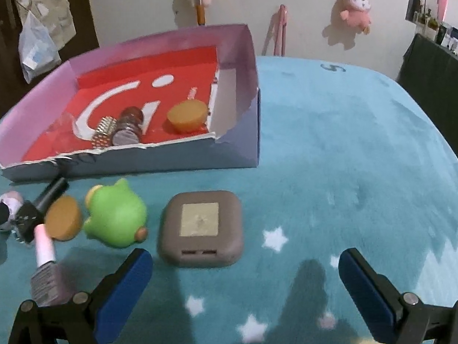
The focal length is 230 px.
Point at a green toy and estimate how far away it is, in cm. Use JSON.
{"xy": [116, 221], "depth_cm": 11.9}
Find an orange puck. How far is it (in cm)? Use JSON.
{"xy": [62, 217], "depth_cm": 13.1}
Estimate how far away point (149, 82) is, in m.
0.28
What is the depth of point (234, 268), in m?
0.13
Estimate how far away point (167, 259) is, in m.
0.12
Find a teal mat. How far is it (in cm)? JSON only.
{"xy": [355, 169], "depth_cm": 17.4}
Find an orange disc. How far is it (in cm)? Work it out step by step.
Position in the image: (186, 117)
Opposite edges: (167, 120), (208, 111)
Size in the image = sqrt((208 - 167)^2 + (120 - 111)^2) = 42 px
Physical size ≈ 3.8 cm
Depth = focal length * physical size / size in the image = 230 * 3.8 / 42 = 20.8 cm
